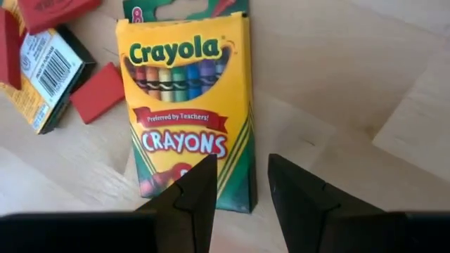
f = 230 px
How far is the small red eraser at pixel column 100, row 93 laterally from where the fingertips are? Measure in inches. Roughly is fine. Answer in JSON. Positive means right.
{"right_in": -3}

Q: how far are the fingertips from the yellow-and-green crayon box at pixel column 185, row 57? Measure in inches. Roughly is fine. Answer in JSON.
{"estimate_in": 2}

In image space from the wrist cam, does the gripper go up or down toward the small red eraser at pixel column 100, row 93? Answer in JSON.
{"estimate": "up"}

